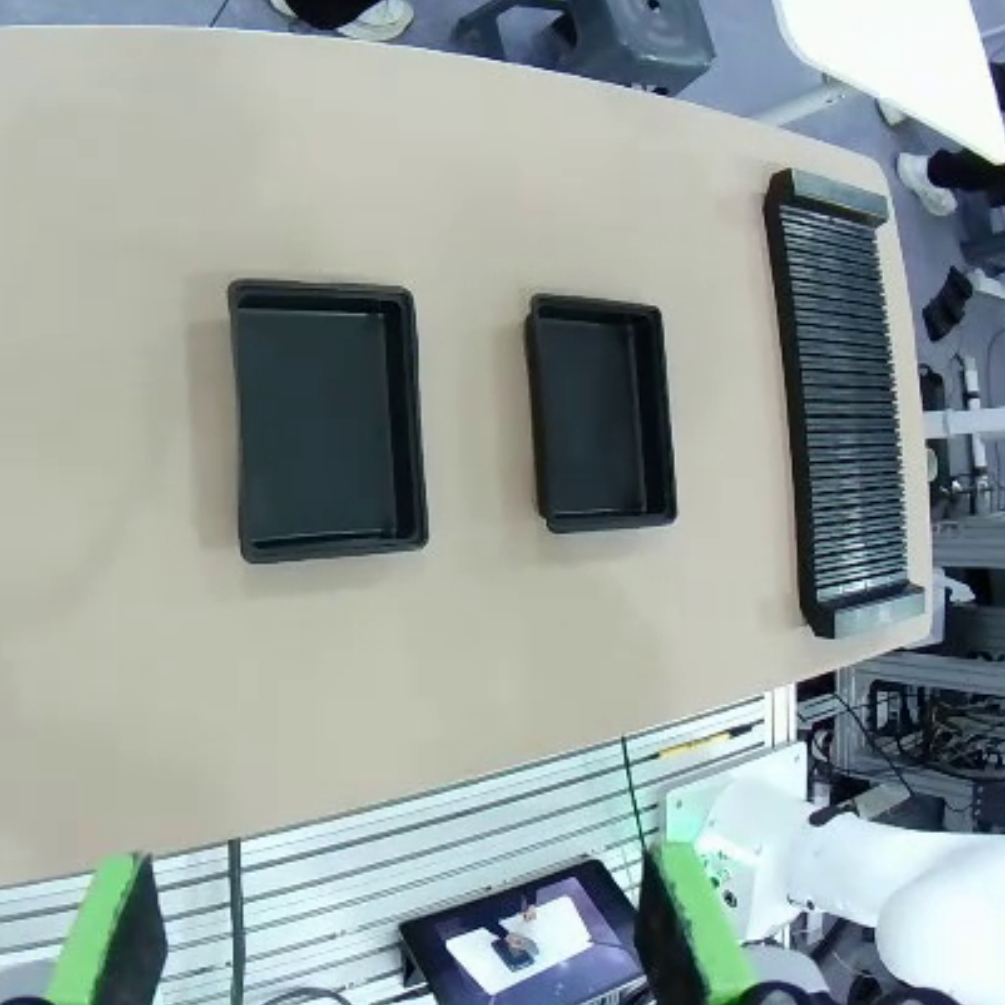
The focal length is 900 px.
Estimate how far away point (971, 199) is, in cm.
253.8
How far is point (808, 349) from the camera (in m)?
0.832
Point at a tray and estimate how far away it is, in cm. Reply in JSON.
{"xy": [324, 354], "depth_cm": 63.4}
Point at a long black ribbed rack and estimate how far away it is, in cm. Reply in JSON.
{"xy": [858, 590], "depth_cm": 88.3}
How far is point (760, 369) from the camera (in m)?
0.831
